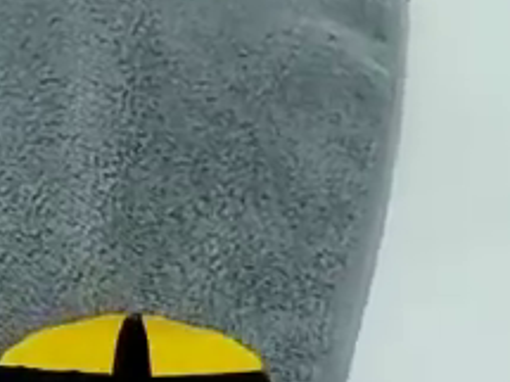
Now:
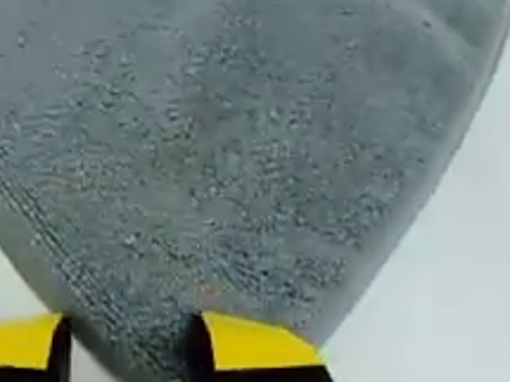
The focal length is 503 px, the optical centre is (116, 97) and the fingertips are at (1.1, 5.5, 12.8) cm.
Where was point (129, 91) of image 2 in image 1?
[46, 228]
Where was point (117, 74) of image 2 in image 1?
[28, 211]
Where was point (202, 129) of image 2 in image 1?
[132, 253]
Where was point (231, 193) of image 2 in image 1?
[181, 309]
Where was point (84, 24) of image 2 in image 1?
out of view
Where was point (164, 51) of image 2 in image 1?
[70, 167]
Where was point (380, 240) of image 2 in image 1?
[351, 293]
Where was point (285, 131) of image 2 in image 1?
[219, 220]
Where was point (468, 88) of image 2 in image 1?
[390, 92]
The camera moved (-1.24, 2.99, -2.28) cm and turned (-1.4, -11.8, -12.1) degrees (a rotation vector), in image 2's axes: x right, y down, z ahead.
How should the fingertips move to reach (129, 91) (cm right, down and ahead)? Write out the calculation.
In image 1: (46, 228)
Lens distortion: small
Corrected for the turn = (46, 228) rotated by (1.4, 11.8, 12.1) degrees = (125, 207)
Parallax in y = 207 - 91 = 116 px
Pixels from centre = 207 - 97 = 110 px
Depth = (focal length * move down - pixels from centre * move ahead) / parallax = (503 * 2.99 - 110 * (-2.28)) / 116 = (1503.97 - (-250.8)) / 116 = 1754.77 / 116 = 15.1 cm
Right of the camera = (x - centre x) * depth / focal length = (129 - 116) * 15.1 / 503 = 0.4 cm
Down from the camera = (y - centre y) * depth / focal length = (91 - 97) * 15.1 / 503 = -0.2 cm
Offset = (right, down, depth) - fingertips = (0.4, -0.2, 15.1) - (1.1, 5.5, 12.8) = (-0.7, -5.7, 2.3) cm
If I closed now, would that point be between the fingertips? no
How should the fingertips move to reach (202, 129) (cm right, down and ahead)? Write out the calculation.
In image 1: (132, 253)
Lens distortion: small
Corrected for the turn = (132, 253) rotated by (1.4, 11.8, 12.1) degrees = (204, 254)
Parallax in y = 254 - 129 = 125 px
Pixels from centre = 254 - 97 = 157 px
Depth = (focal length * move down - pixels from centre * move ahead) / parallax = (503 * 2.99 - 157 * (-2.28)) / 125 = (1503.97 - (-357.96)) / 125 = 1861.93 / 125 = 14.9 cm
Right of the camera = (x - centre x) * depth / focal length = (202 - 116) * 14.9 / 503 = 2.5 cm
Down from the camera = (y - centre y) * depth / focal length = (129 - 97) * 14.9 / 503 = 0.9 cm
Offset = (right, down, depth) - fingertips = (2.5, 0.9, 14.9) - (1.1, 5.5, 12.8) = (1.4, -4.6, 2.1) cm
If I closed now, would that point be between the fingertips? no
